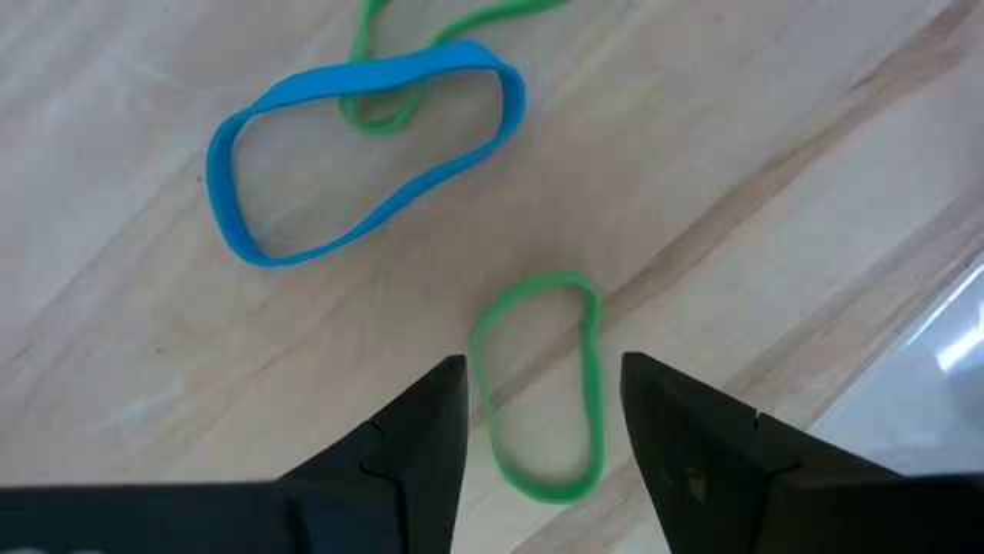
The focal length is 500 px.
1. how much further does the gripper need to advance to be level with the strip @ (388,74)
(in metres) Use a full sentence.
The remaining forward travel before the fingers are even with the strip @ (388,74) is 0.012 metres.
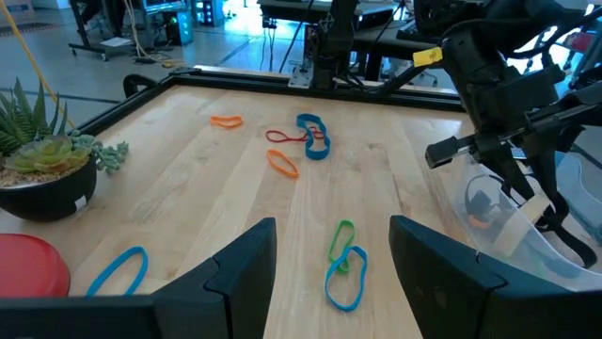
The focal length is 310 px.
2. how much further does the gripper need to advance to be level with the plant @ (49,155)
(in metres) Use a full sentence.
The remaining forward travel before the fingers are even with the plant @ (49,155) is 0.195 metres.
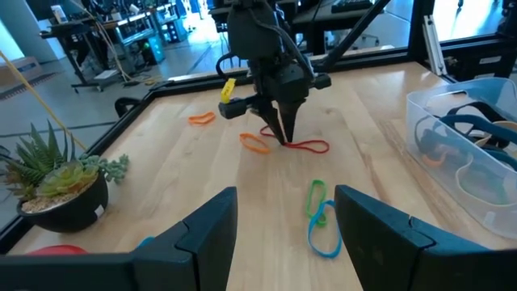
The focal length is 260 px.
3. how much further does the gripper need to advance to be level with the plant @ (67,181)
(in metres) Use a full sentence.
The remaining forward travel before the fingers are even with the plant @ (67,181) is 0.191 metres.
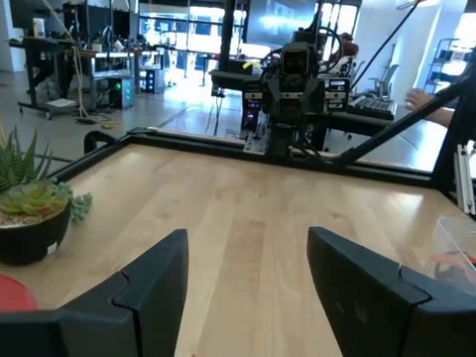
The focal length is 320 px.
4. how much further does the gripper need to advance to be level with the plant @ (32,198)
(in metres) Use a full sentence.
The remaining forward travel before the fingers are even with the plant @ (32,198) is 0.203 metres.
